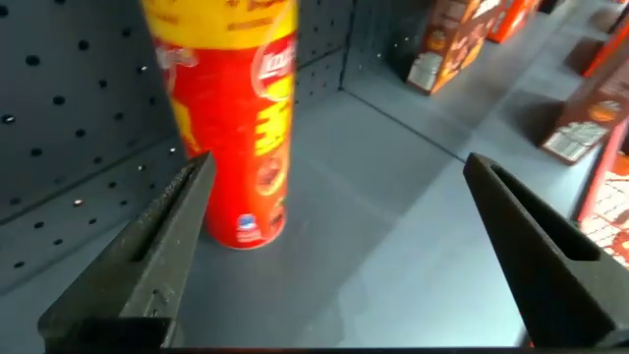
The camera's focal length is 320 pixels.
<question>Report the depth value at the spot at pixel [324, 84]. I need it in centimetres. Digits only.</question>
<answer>38.2</answer>
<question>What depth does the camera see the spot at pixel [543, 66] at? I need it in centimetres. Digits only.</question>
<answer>49.1</answer>
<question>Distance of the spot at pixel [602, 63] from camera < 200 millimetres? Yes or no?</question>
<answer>No.</answer>
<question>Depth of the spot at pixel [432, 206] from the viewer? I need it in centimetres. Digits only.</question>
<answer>30.2</answer>
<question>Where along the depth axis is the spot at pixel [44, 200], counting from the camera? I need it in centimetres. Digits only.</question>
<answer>20.8</answer>
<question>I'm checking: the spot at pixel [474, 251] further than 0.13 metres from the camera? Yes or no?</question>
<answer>Yes.</answer>
